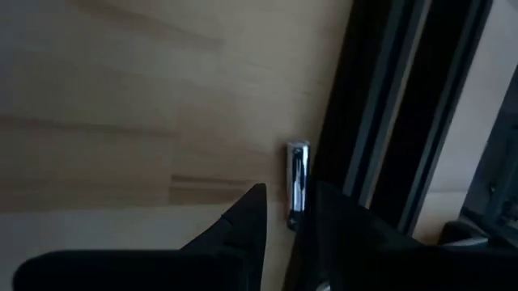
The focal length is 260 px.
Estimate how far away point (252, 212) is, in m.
0.076
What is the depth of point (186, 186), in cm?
10.0
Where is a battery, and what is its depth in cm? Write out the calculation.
Location: (297, 186)
Endpoints: (298, 141), (298, 228)
Span in pixels = 228 - 141 = 87 px
Actual span ≈ 4.2 cm
Distance from the camera = focal length × actual span / span in pixels = 260 × 4.2 / 87 = 12.6 cm
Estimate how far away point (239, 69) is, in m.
0.097
